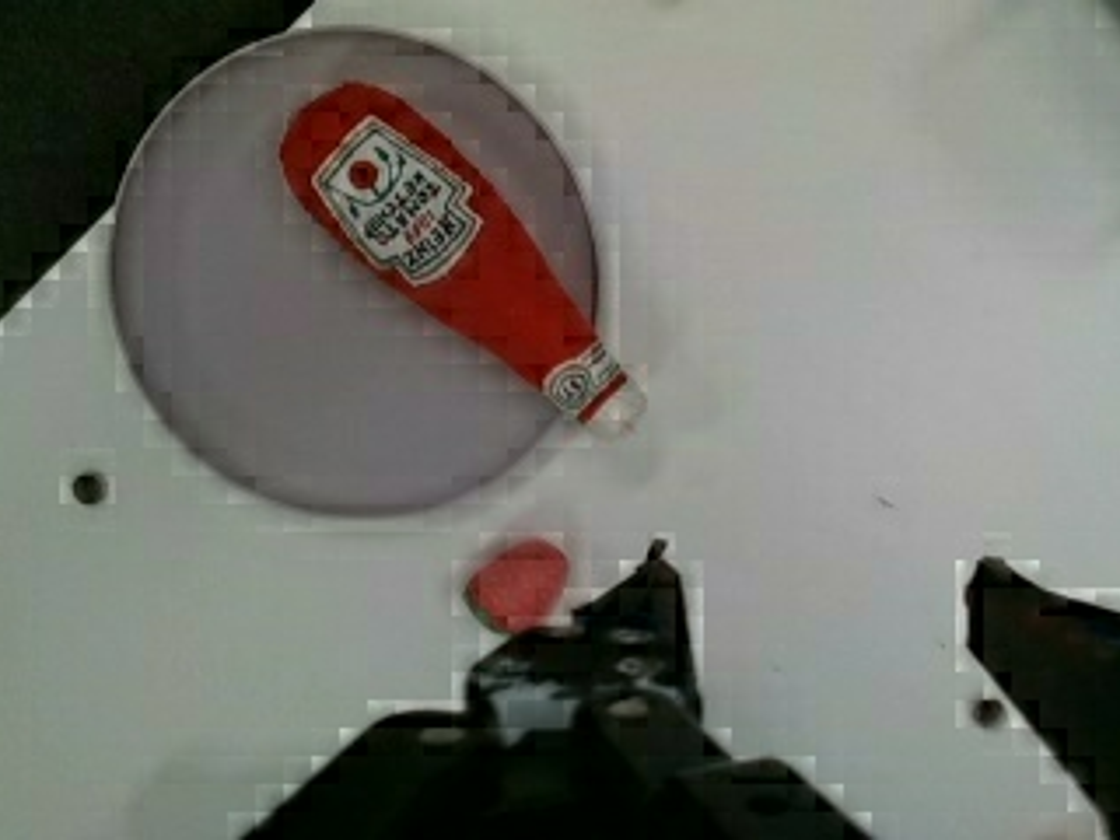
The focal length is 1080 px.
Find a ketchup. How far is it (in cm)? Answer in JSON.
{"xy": [379, 180], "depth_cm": 47.5}
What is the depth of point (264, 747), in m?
0.529
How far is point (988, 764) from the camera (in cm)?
53.4
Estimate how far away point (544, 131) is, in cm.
51.4
